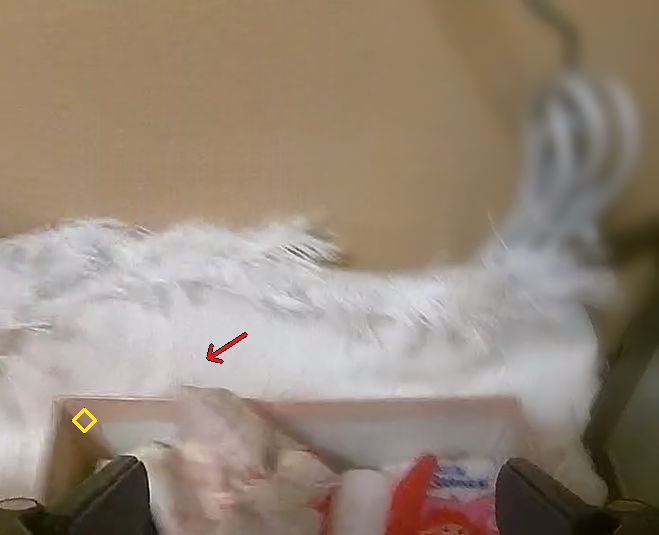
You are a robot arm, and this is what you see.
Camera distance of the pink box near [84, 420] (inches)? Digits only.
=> 10.6
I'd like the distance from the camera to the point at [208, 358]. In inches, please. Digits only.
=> 11.1
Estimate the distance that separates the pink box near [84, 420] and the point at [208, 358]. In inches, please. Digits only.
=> 2.3
